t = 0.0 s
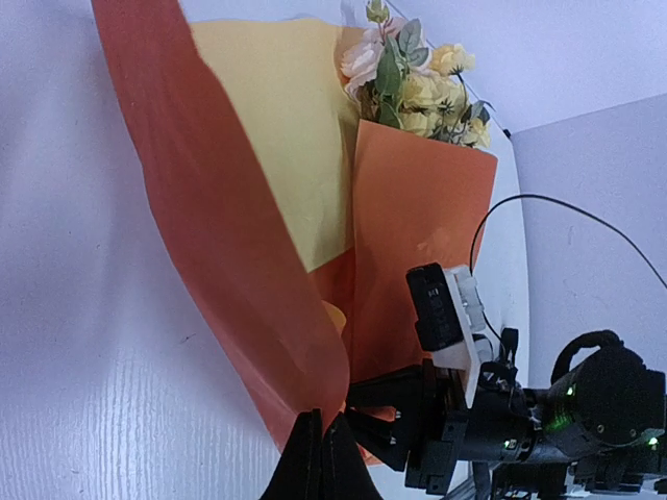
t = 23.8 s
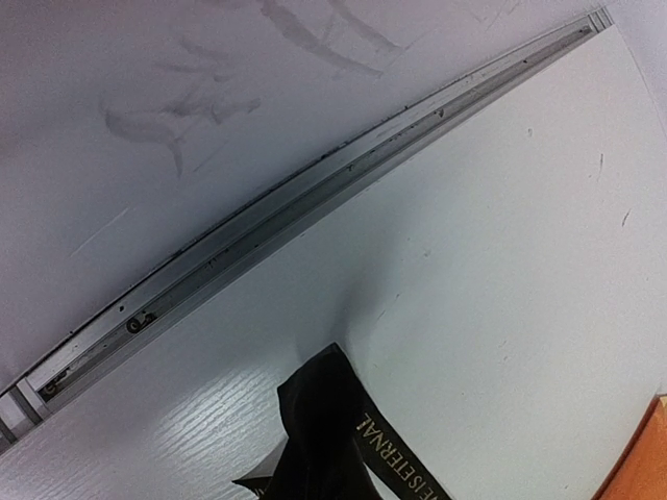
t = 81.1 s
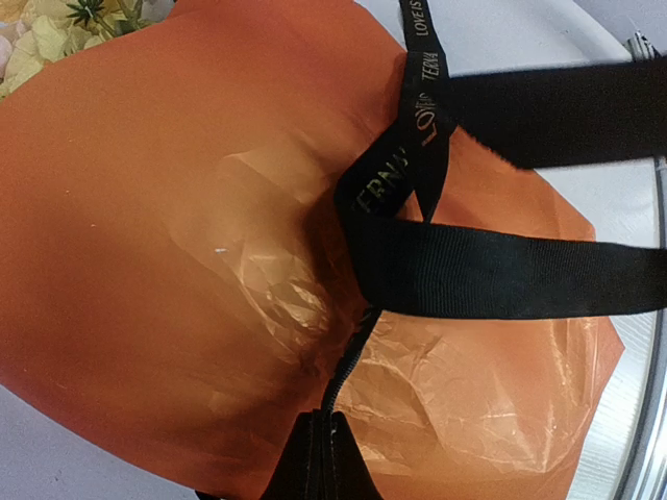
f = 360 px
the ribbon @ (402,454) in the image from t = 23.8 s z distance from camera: 6.9 in
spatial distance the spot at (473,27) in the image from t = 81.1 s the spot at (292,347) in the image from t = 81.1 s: 11.9 in
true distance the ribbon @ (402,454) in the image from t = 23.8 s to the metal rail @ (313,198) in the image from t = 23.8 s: 6.0 in
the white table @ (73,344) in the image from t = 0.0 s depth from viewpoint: 5.7 in
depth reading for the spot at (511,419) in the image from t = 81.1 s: 4.8 in
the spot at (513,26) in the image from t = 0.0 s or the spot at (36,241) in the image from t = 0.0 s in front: the spot at (36,241) in the image from t = 0.0 s
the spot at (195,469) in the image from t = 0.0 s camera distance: 7.0 in
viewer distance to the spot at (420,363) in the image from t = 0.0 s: 10.7 in
